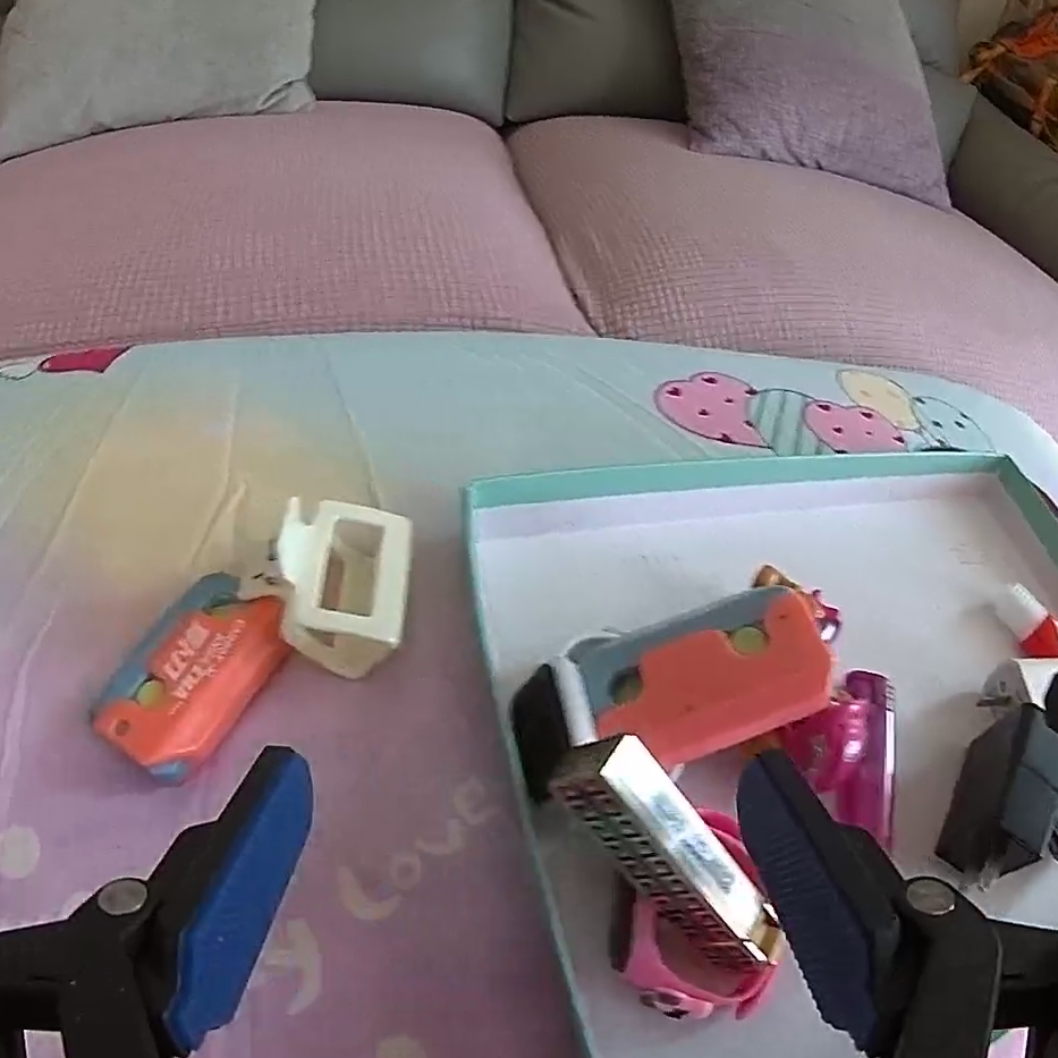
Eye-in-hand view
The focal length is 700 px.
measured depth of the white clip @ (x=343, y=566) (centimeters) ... 22.5
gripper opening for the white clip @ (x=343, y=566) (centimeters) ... 3.7
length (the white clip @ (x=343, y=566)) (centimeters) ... 5.5
